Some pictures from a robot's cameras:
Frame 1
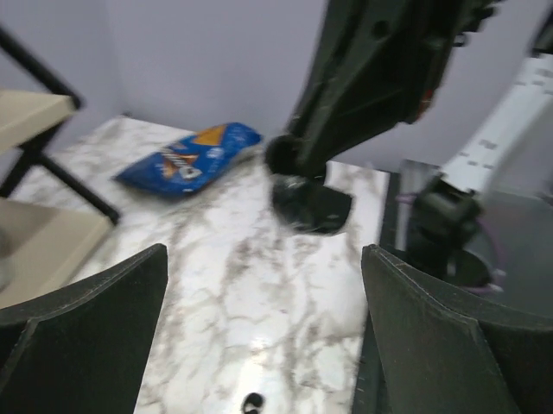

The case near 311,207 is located 30 mm from the end effector's fingertips.
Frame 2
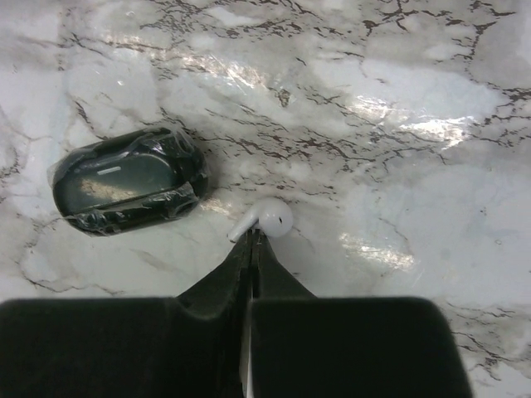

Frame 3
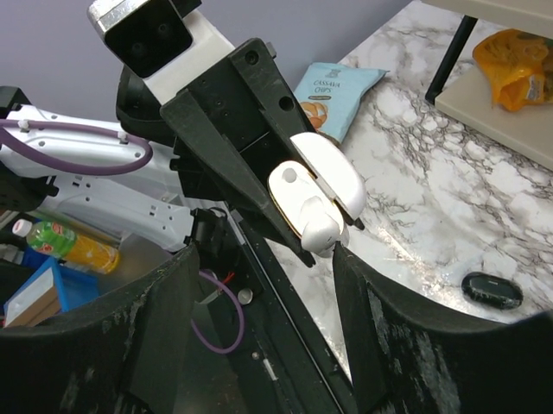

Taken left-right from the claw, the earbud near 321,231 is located 24 mm to the right.
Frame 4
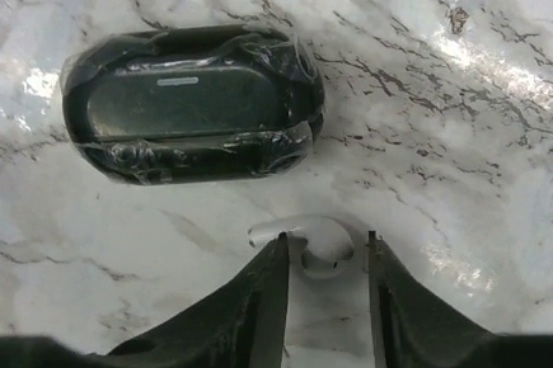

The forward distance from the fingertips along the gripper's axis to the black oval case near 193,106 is 11 mm.
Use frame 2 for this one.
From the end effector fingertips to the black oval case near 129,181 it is 60 mm.
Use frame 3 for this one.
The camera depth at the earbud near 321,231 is 142 mm.
